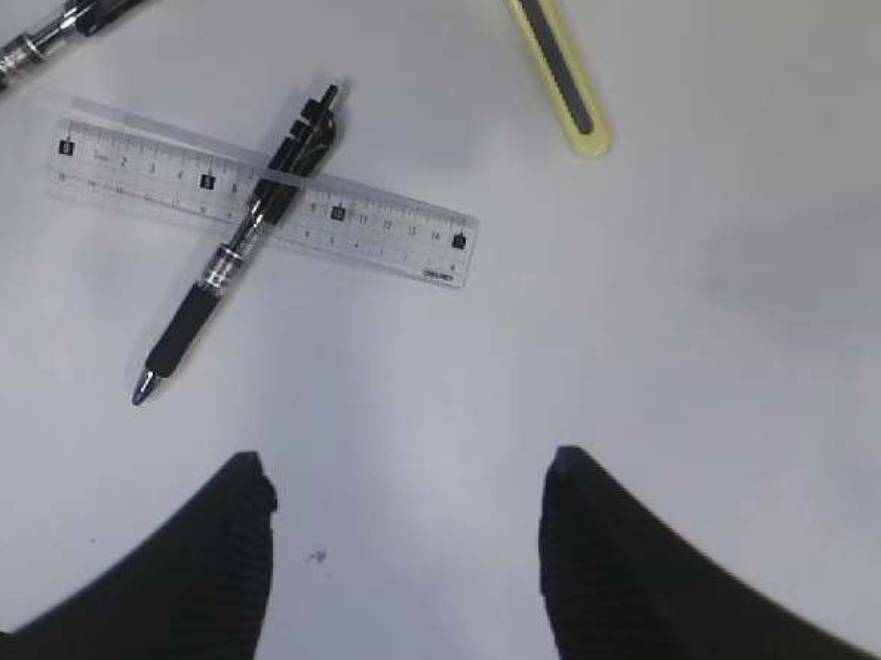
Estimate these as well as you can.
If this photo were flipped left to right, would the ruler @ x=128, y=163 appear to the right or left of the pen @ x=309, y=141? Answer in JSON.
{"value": "right"}

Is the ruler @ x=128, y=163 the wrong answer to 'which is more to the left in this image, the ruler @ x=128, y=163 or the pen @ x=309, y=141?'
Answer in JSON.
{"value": "no"}

